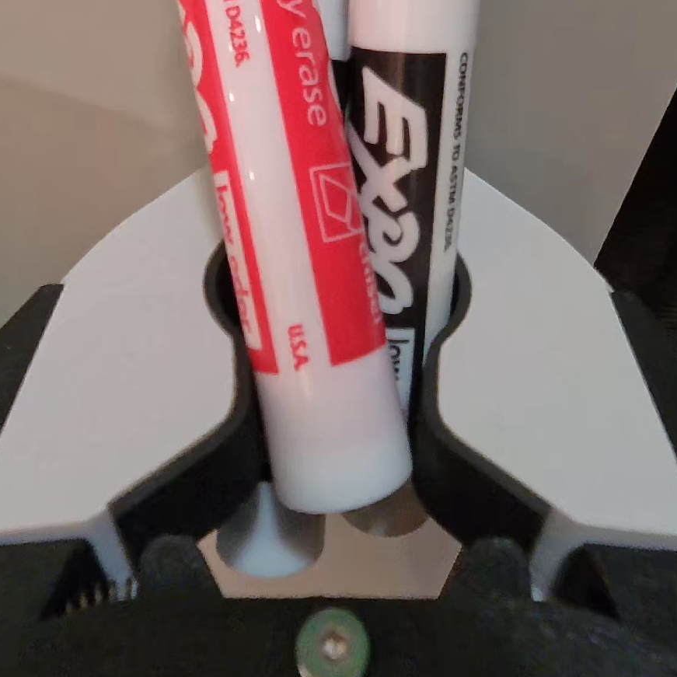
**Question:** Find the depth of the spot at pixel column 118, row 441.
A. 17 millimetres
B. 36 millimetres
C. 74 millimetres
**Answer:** C

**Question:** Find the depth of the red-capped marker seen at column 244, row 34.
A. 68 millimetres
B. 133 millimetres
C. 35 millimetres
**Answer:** A

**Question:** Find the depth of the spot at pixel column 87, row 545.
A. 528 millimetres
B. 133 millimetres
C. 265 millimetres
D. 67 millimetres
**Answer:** D

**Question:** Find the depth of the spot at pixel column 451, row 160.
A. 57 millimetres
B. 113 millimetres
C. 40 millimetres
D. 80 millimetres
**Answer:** D

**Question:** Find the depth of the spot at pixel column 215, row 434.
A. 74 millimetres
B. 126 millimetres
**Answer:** A

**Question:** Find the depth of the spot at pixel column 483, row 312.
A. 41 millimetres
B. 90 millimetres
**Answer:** B

